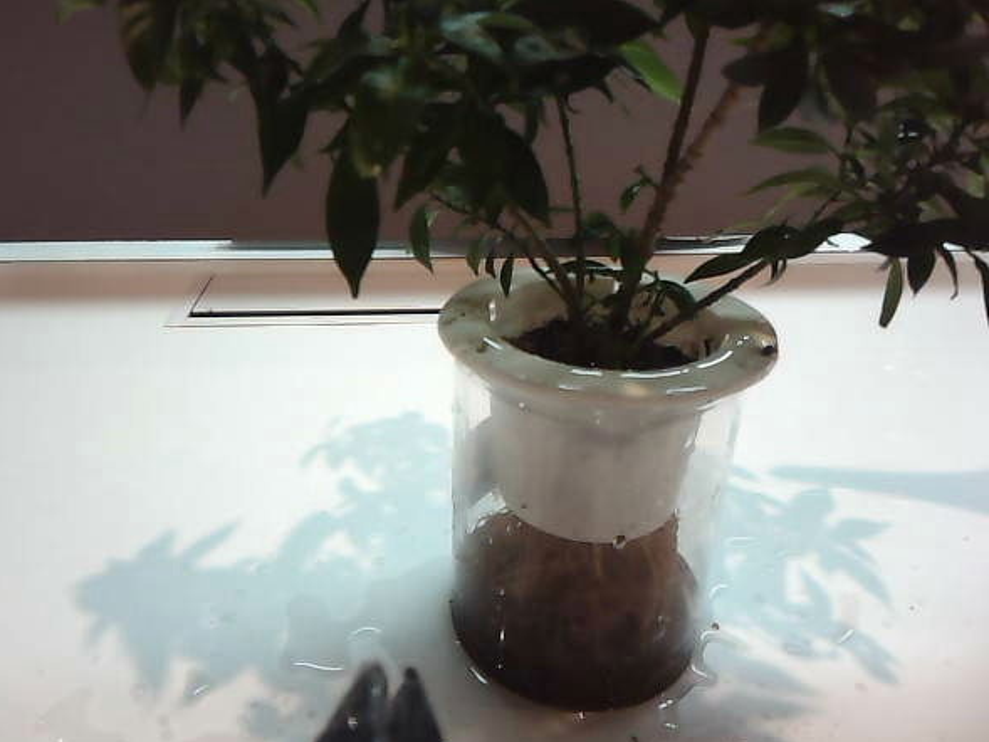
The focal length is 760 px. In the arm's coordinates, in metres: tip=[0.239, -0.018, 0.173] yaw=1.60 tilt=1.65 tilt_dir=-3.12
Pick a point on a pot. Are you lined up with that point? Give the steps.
Pot: pixel (595, 487)
Going straight down, the gripper lands: below the picture
Offset right in the picture ≈ 0.051 m
Offset up in the picture ≈ 0.142 m
Picture right, in the arm's axes = (cos(yaw), sin(yaw)) = (cos(1.60), sin(1.60)) = (-0.029, 1.000)
Picture up, in the arm's axes = (-sin(yaw), cos(yaw)) = (-1.000, -0.029)
Move = offset right × picture right + offset up × picture up = 0.051 × (-0.029, 1.000) + 0.142 × (-1.000, -0.029) = (-0.143, 0.047) m
New position = tip + move = (0.239, -0.018) + (-0.143, 0.047) = (0.096, 0.029) m
Length of the move = √((-0.143)² + 0.047²) = 0.151 m
Lined up (within 0.02 m)? 0.151 ≥ 0.02, so no
